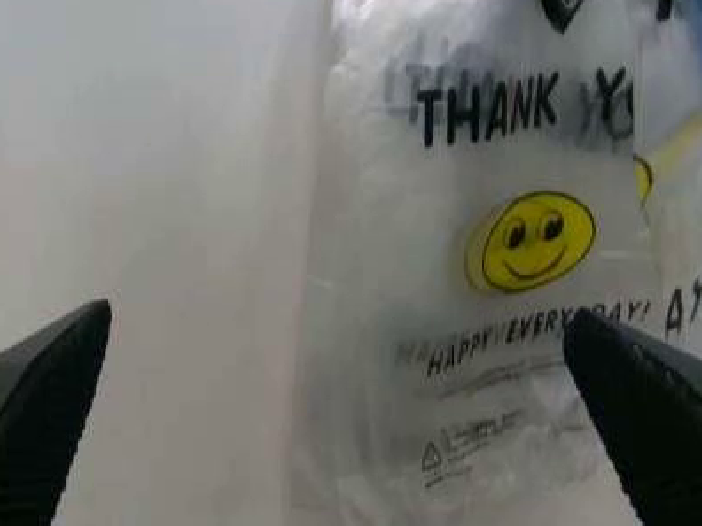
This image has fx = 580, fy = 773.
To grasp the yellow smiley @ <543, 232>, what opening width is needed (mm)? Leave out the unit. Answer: 69
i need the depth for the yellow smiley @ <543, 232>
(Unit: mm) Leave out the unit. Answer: 467
